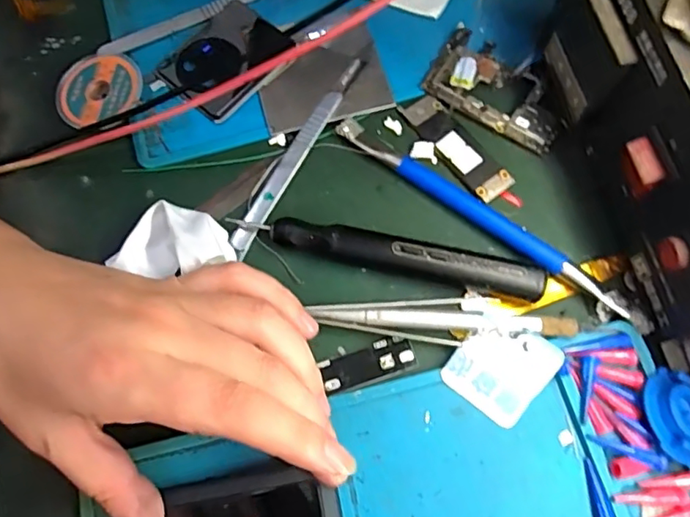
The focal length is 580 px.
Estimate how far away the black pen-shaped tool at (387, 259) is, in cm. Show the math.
Edge pixels: (264, 228), (544, 285)
Real size across the line of sight ≈ 13.1 cm
Size in pixels = √((544 - 264)² + (285 - 228)²) = 286 px
Distance from the camera = focal length · real size / size in pixels = 580 · 13.1 / 286 = 26.6 cm
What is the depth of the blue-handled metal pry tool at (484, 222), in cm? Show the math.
Edge pixels: (338, 125), (633, 313)
Real size across the line of sight ≈ 16.6 cm
Size in pixels = √((633 - 338)² + (313 - 125)²) = 350 px
Distance from the camera = focal length · real size / size in pixels = 580 · 16.6 / 350 = 27.5 cm
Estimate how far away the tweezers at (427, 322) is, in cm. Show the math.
Edge pixels: (322, 325), (559, 317)
Real size across the line of sight ≈ 10.4 cm
Size in pixels = √((559 - 322)² + (325 - 317)²) = 237 px
Distance from the camera = focal length · real size / size in pixels = 580 · 10.4 / 237 = 25.5 cm
